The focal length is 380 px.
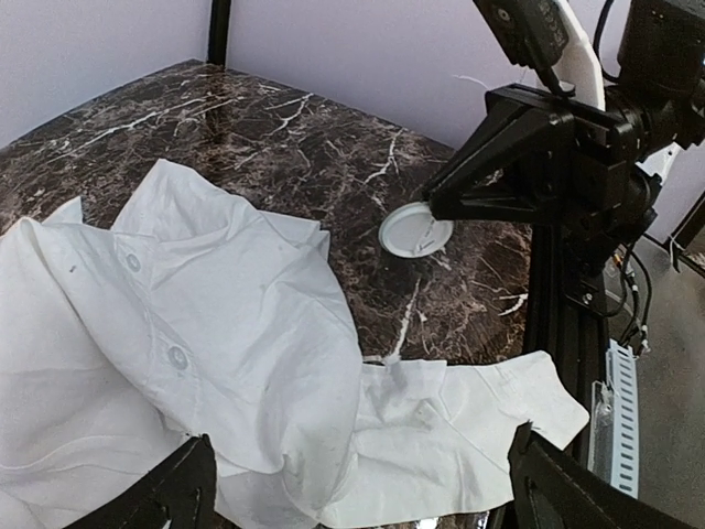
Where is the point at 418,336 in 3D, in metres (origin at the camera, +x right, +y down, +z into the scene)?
(0.061, 0.062, 0.314)

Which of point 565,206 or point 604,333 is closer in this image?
point 565,206

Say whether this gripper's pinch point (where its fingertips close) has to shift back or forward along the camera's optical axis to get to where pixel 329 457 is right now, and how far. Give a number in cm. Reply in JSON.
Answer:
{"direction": "forward", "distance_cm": 7.7}

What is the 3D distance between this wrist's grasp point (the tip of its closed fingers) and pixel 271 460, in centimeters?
8.6

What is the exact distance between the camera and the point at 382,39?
564mm

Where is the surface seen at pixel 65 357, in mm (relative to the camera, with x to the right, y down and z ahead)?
(-114, 38, 121)

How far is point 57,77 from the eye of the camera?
40.9 centimetres

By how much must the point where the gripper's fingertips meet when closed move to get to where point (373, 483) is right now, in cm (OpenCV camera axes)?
(1.6, 8.8, 12.4)

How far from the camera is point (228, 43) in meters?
0.701

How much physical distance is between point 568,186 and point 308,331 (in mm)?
173

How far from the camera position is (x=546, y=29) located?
137 millimetres

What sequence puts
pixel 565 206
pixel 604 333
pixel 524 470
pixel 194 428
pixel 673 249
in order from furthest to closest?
pixel 673 249
pixel 604 333
pixel 565 206
pixel 194 428
pixel 524 470

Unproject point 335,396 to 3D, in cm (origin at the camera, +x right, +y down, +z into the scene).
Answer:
(-0.5, 6.6, 18.1)

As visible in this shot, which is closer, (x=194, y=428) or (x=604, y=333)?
(x=194, y=428)

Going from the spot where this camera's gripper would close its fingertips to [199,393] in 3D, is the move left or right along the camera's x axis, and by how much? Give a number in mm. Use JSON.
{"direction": "left", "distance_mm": 67}

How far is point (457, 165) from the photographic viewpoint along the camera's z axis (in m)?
0.187

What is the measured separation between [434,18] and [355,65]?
0.172 m

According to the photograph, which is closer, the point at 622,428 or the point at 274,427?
the point at 274,427

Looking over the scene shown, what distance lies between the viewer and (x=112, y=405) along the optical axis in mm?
155

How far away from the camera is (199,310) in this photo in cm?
22.9

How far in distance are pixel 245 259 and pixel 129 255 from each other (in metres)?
0.077

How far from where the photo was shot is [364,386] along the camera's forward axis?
26.7 centimetres

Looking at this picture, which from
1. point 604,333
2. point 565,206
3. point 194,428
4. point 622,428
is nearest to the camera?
point 194,428

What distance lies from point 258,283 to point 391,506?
172mm

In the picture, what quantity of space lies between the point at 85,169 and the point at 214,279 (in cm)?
29.2

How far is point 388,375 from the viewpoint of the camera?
0.271 m

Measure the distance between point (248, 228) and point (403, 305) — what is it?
154 millimetres
